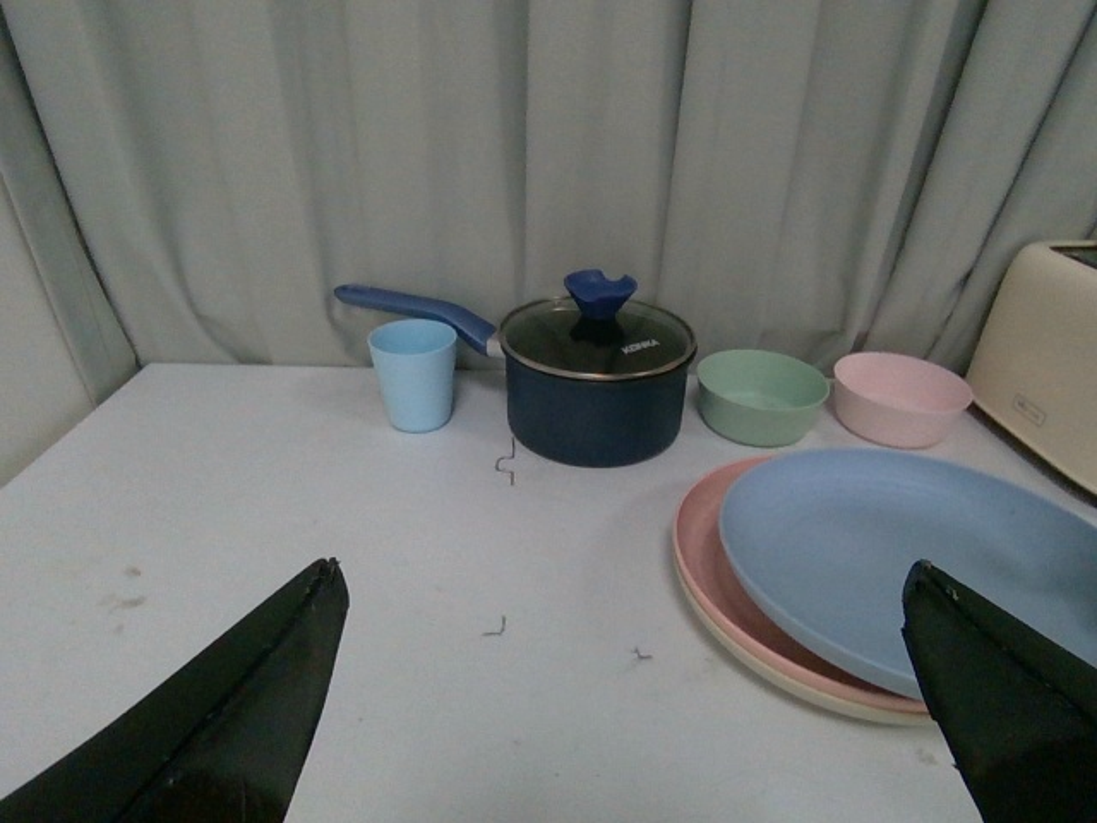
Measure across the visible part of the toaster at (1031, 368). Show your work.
Actual size ≈ 18.5 cm
Edge pixels: (1031, 244), (1031, 451)
Size in the image = 451 - 244 = 207 px
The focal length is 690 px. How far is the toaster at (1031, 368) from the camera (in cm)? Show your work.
Depth = focal length · actual size / size in the image = 690 · 18.5 / 207 = 61.7 cm
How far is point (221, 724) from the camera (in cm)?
6.9
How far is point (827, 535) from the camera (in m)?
0.48
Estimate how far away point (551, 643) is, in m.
0.41
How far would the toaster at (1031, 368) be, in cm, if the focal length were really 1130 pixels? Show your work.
Depth = focal length · actual size / size in the image = 1130 · 18.5 / 207 = 101.0 cm
